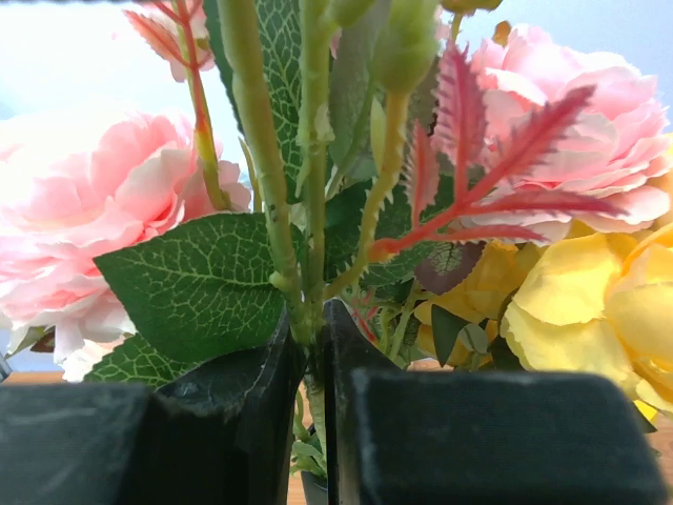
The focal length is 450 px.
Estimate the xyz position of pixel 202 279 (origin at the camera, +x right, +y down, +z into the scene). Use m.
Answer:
(-0.028, 0.006, 0.093)

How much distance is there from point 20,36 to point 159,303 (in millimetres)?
624

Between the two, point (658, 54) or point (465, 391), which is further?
point (658, 54)

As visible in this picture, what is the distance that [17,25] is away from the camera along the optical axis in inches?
20.76

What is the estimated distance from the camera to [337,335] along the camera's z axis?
0.343ft

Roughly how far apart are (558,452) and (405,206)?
0.239ft

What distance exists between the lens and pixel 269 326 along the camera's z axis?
0.104 meters

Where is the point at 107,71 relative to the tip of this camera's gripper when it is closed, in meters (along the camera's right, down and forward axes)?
(-0.272, -0.239, 0.393)

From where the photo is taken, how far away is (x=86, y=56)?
1.759 ft

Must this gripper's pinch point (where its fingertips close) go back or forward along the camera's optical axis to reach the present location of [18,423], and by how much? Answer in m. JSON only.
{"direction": "back", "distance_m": 0.117}

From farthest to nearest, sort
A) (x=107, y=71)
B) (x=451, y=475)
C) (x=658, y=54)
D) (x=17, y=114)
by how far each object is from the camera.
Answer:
(x=17, y=114) > (x=107, y=71) > (x=658, y=54) > (x=451, y=475)

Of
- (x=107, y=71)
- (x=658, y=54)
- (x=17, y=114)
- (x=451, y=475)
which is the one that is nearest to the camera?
(x=451, y=475)

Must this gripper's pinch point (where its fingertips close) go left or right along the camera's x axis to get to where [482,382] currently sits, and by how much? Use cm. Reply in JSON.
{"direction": "right", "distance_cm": 2.0}

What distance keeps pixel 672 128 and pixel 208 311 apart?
56.0 centimetres

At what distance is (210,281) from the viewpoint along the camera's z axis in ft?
0.306

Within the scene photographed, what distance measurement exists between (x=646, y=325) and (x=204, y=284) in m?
0.106

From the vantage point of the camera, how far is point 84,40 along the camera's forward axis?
527mm

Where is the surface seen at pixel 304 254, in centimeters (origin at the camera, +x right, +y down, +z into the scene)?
(-0.7, 0.0, 10.4)

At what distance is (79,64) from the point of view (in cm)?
54.2

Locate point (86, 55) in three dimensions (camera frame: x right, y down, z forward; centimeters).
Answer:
(-30.3, -23.9, 53.5)

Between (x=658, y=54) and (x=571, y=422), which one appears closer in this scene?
(x=571, y=422)

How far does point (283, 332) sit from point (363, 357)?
0.024m

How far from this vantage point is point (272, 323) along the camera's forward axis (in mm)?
104

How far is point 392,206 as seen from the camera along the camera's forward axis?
0.326ft

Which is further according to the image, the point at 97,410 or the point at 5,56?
the point at 5,56

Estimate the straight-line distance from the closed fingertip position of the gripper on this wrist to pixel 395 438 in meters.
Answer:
0.118
